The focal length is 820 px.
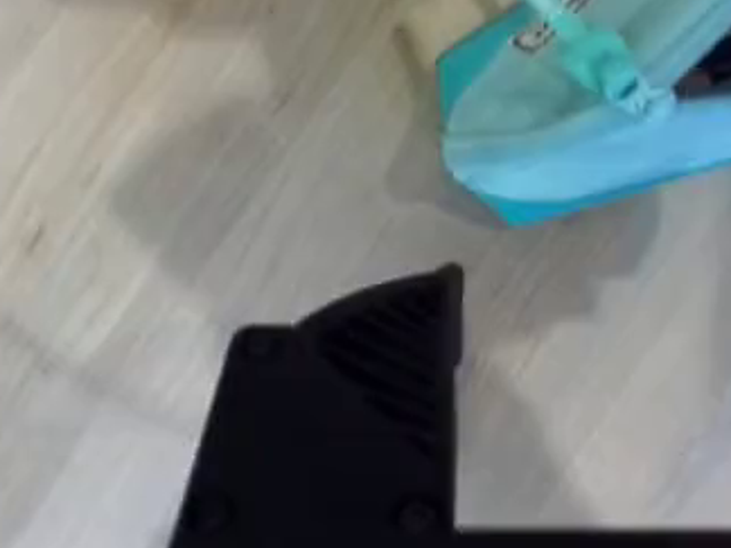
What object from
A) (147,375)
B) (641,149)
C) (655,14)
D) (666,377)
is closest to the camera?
(655,14)

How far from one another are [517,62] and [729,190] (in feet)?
0.445

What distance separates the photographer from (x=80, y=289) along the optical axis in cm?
32.2

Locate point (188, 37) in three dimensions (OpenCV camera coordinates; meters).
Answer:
(-0.065, -0.088, 0.312)

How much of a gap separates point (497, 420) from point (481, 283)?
6.2 centimetres

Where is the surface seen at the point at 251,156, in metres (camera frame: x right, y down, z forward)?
(-0.043, -0.045, 0.322)

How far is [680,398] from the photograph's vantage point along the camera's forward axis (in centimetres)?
36.8

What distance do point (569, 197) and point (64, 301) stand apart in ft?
0.639

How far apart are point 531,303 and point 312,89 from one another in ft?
0.419

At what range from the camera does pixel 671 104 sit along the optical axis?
240 millimetres

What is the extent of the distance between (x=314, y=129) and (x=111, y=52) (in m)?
0.077

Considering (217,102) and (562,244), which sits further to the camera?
(562,244)

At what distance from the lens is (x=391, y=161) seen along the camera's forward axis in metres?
0.330

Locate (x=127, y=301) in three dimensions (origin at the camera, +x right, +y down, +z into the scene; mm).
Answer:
(-89, 10, 325)

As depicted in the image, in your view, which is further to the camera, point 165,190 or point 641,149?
point 165,190

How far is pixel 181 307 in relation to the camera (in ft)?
1.076

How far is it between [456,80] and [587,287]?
0.110 meters

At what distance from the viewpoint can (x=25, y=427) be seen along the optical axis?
1.074 ft

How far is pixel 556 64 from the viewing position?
27.0 centimetres

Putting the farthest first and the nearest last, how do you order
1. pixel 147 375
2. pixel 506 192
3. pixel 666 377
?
pixel 666 377
pixel 147 375
pixel 506 192

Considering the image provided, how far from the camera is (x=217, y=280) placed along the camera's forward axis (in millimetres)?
328

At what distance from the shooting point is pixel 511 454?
35.9cm
